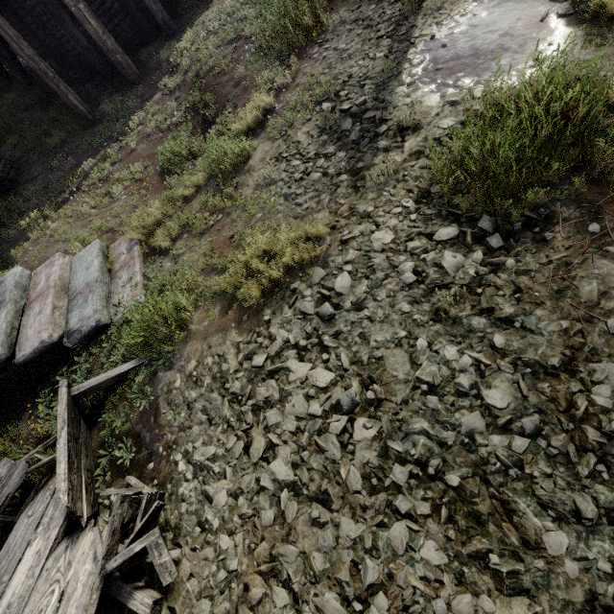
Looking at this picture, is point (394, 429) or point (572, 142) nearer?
point (394, 429)

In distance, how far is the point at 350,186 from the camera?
14.2 ft

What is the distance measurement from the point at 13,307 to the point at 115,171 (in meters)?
5.56

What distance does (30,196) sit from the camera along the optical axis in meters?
9.99

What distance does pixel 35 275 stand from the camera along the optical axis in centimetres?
624

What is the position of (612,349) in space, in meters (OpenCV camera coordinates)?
(2.36, 0.33, 2.37)

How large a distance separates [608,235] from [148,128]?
1177 cm

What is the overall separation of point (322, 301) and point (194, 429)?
2.14 meters

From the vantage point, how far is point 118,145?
10.1 m

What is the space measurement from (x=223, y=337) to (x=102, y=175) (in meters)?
8.67

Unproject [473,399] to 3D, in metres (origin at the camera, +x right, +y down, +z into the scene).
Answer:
(1.41, 0.79, 2.61)

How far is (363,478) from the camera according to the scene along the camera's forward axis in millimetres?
2691

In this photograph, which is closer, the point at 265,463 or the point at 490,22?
the point at 265,463

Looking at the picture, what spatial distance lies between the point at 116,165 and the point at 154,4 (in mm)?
7005

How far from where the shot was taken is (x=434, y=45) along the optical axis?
495 cm

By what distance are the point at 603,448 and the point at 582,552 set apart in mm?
685

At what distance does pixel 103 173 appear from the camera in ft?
30.2

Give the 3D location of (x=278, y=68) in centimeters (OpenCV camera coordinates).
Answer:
(-63, -527, 679)

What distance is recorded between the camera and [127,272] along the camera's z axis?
5.82 meters

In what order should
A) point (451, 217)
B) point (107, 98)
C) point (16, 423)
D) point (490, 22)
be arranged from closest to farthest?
1. point (451, 217)
2. point (490, 22)
3. point (16, 423)
4. point (107, 98)

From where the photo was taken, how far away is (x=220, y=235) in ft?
16.8

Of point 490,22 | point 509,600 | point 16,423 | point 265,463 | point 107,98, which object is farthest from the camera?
point 107,98

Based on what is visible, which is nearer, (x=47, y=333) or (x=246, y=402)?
(x=246, y=402)
